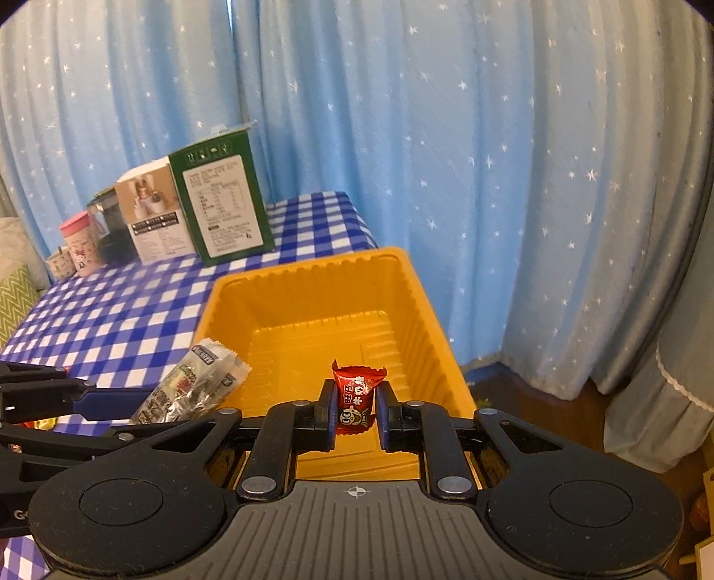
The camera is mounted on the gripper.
Looking at point [432, 378] and point [213, 97], the one further back is point [213, 97].
Between point [603, 137] and point [213, 97], the distance is 88.1cm.
The distance between the lens and point [457, 190] is 73.5cm.
The actual distance between point [138, 299] and point [457, 190] is close to 70.5cm.
Point [432, 378] lies at a distance from point [433, 252] of about 66.7cm.
Of point [138, 299] and point [433, 252], the lower depth value goes to point [138, 299].
Point [603, 137] lies at roughly 53.5cm from the camera.
